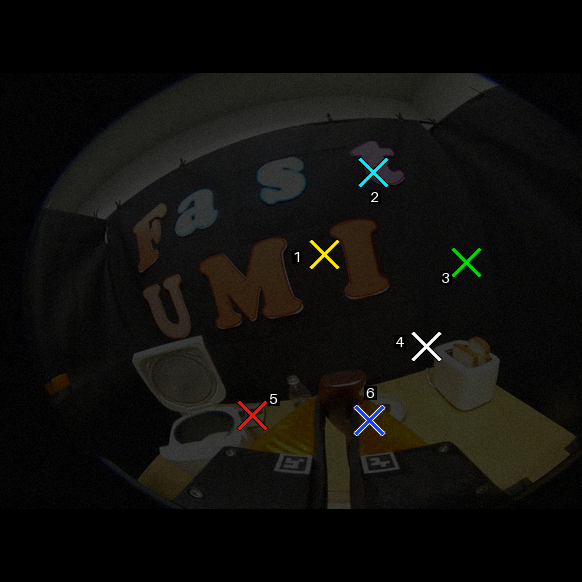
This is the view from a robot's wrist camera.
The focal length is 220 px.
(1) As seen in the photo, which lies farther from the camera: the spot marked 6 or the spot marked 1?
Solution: The spot marked 1
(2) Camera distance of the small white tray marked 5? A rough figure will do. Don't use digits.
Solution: Sixty-eight centimetres
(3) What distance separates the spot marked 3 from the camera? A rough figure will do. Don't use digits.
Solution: Sixty-one centimetres
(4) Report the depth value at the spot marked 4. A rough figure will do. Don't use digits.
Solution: Sixty-seven centimetres
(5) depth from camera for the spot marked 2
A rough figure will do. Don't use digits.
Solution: Sixty-six centimetres
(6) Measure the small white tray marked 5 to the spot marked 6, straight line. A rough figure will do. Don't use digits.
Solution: Seventy-seven centimetres
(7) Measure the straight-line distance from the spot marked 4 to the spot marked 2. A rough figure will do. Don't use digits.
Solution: Eighty centimetres
